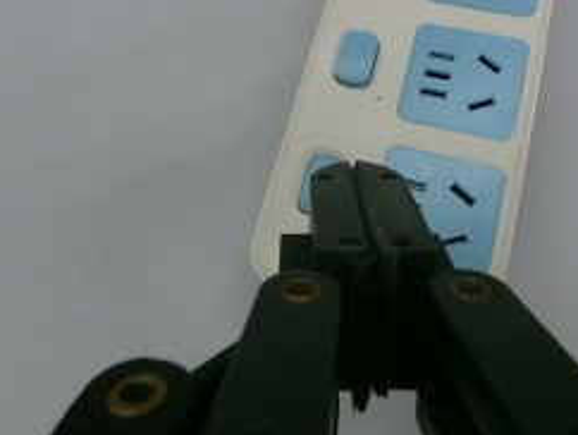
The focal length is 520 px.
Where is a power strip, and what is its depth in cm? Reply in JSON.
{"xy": [423, 63], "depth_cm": 15.9}
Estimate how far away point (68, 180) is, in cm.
19.5
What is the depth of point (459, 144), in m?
0.150
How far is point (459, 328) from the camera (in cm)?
6.4
